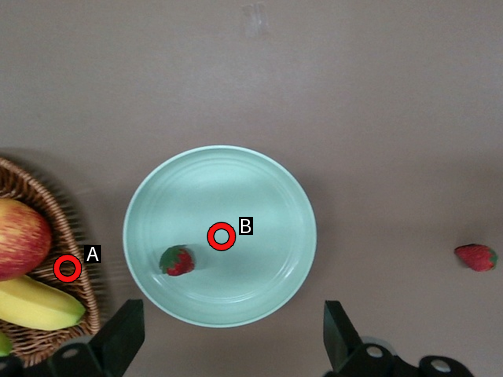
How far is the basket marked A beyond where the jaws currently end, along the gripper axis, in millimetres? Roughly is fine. 149 millimetres
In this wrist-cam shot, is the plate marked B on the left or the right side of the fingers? left
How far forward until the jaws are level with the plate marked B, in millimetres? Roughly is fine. 172 millimetres
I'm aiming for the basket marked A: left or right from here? left
